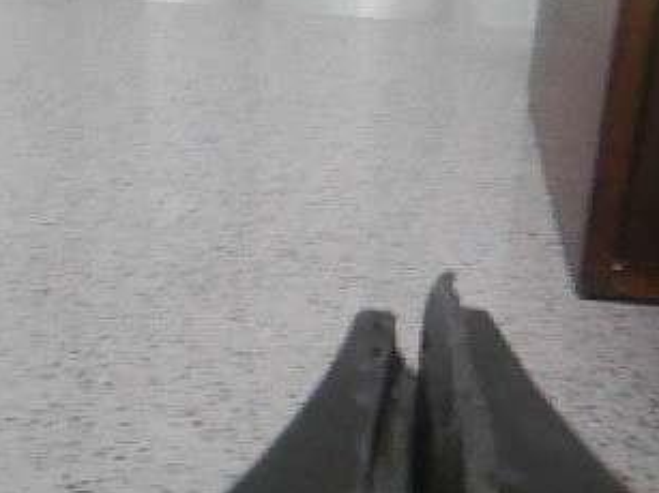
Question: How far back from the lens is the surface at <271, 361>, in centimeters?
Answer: Roughly 33.0 cm from the viewpoint.

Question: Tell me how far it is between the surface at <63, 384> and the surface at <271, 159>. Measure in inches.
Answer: Straight line: 8.0 in.

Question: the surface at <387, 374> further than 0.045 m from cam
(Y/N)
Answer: Y

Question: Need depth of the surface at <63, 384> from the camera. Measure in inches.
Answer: The camera is 12.4 in from the surface at <63, 384>.

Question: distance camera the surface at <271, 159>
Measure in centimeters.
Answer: Depth: 49.7 cm.

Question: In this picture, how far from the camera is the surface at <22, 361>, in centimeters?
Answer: Somewhere near 32.6 cm.

